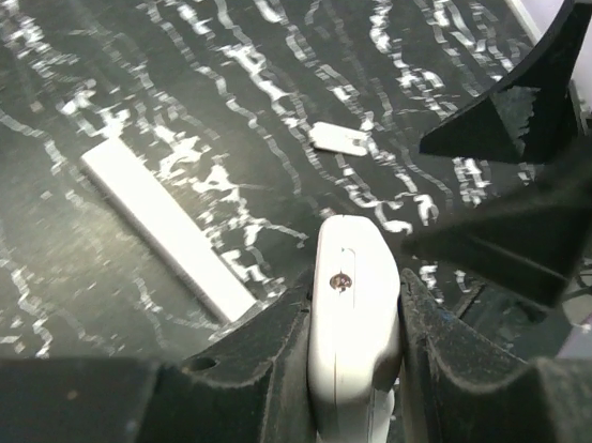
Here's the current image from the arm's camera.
Input: How much jaw opening does the narrow white bar at (142, 201) require?
A. 5.6 in B. 1.2 in C. 2.0 in D. 3.4 in
Output: B.
Input: Which is further off, the narrow white bar at (142, 201) or the white remote control?
A. the narrow white bar B. the white remote control
Output: A.
Input: I'm curious how long the narrow white bar at (142, 201) is.
A. 1.2 in B. 5.9 in C. 2.0 in D. 3.5 in
Output: B.
